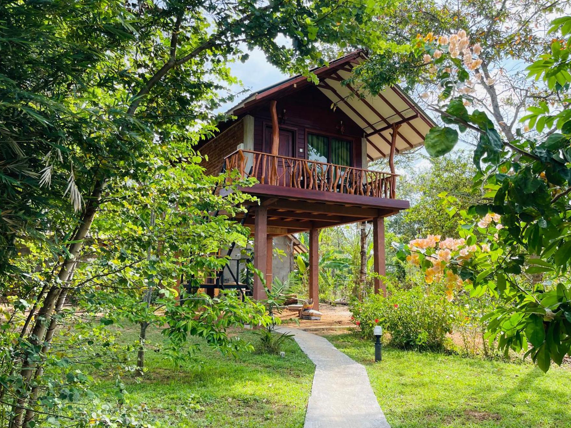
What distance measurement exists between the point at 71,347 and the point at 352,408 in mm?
3506

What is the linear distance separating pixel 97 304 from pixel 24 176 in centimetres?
83

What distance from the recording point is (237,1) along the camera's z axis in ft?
9.13

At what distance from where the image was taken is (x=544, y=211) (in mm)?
1290

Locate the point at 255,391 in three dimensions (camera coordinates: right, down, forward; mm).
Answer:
(-393, 2345, 5222)

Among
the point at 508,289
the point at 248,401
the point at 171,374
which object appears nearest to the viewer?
the point at 508,289

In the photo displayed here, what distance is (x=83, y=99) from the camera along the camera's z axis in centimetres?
204

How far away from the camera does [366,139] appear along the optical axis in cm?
1378

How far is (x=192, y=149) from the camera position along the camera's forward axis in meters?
3.35

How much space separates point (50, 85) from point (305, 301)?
44.6ft

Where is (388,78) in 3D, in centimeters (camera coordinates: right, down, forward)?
(243, -319, 925)

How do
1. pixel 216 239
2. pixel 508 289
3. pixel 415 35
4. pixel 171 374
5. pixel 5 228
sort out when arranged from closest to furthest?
1. pixel 5 228
2. pixel 508 289
3. pixel 216 239
4. pixel 171 374
5. pixel 415 35

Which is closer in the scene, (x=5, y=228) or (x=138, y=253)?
(x=5, y=228)

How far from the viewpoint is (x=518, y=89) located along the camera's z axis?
465 inches

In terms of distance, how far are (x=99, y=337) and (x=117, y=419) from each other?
2.39 feet

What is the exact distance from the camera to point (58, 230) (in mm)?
1889

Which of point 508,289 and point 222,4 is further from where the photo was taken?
point 222,4

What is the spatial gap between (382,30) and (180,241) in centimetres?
210

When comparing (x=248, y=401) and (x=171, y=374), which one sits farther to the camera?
(x=171, y=374)

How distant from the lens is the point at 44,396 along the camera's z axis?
1608 millimetres

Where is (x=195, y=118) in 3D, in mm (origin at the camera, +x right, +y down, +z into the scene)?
(-615, -653, 2687)

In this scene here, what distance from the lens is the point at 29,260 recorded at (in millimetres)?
2379

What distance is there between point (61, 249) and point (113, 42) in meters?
1.16
